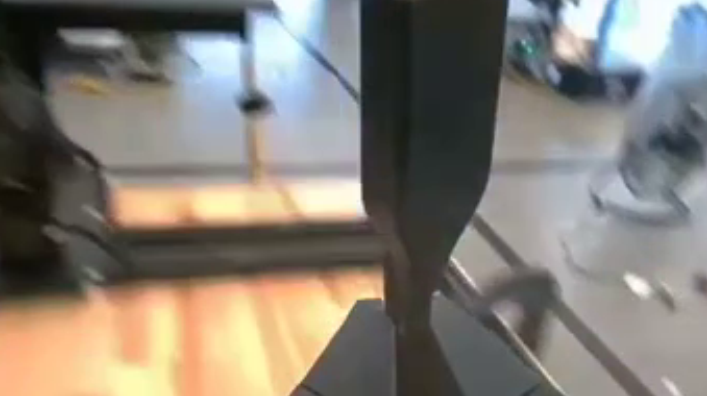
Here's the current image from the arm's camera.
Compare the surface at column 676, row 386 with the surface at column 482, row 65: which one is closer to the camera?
The surface at column 482, row 65.
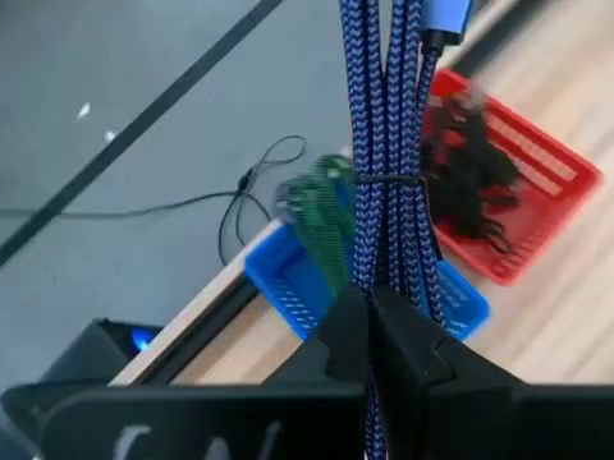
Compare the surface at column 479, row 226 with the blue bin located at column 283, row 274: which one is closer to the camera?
The surface at column 479, row 226.
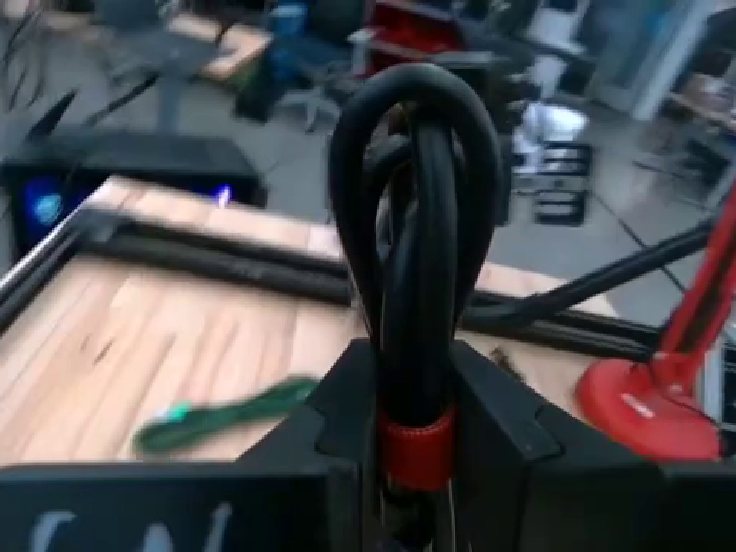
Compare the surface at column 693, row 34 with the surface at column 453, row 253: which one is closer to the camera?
The surface at column 453, row 253.
